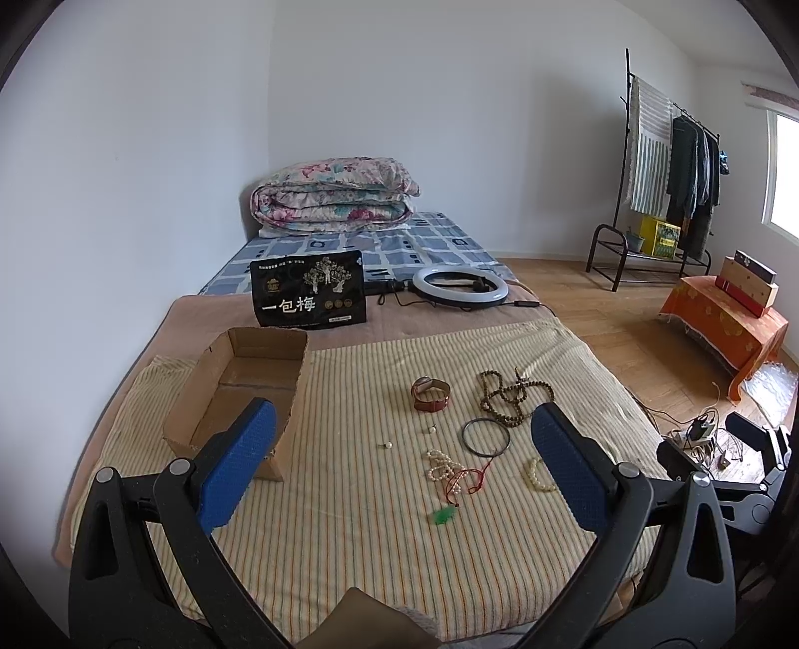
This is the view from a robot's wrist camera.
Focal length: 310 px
Question: Is the black snack bag at column 306, row 291 too wide to fit in a gripper that opens to 7 cm?
Answer: yes

Question: To be centred horizontally in the shot, must the cardboard box at column 250, row 361 move to the right or to the left?
Answer: right

Question: As the camera sees it, how much left or right, up or down, and forward or back does the cardboard box at column 250, row 361 need to travel to get to the black snack bag at column 306, row 291? Measure in centimeters. Positive means right and up and forward.
Answer: +8, +13, +10

Question: Compared with the striped cloth at column 348, row 519, is the black snack bag at column 306, row 291 farther from the camera or closer to it?
Answer: farther

Question: The cardboard box at column 250, row 361 stays where it is. Does the striped cloth at column 348, row 519 need to move up or down in the image to get there?
Answer: up

